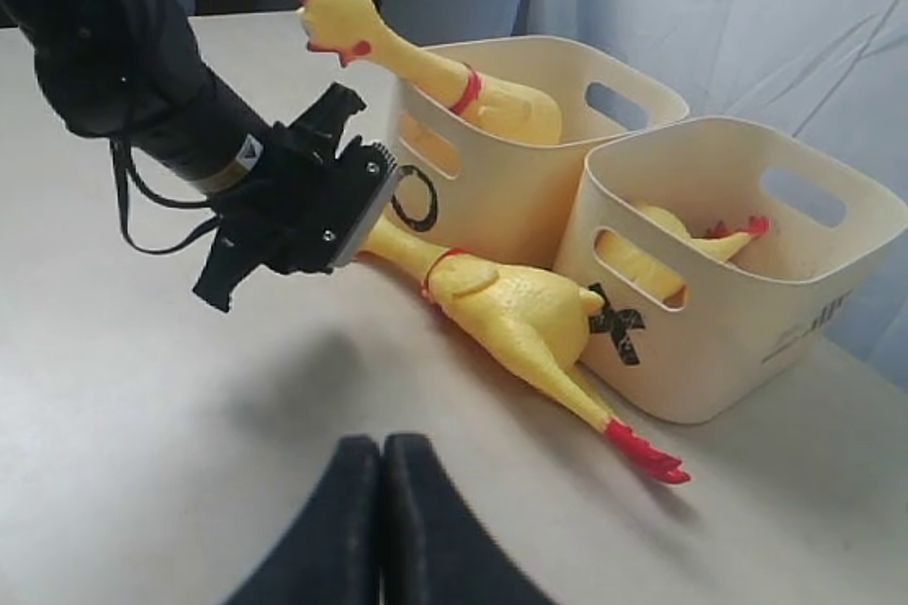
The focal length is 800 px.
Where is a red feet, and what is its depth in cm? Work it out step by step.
Location: (663, 466)
Endpoints: (605, 428), (686, 481)
Span in pixels = √((686 − 605)² + (481 − 428)²) = 97 px
Actual span ≈ 6.3 cm
Depth = focal length × actual span ÷ span in pixels = 800 × 6.3 ÷ 97 = 52.0 cm
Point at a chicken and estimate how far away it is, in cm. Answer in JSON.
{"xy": [527, 313], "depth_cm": 54.1}
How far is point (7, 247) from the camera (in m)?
0.61
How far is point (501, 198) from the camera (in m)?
0.61
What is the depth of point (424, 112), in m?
0.62
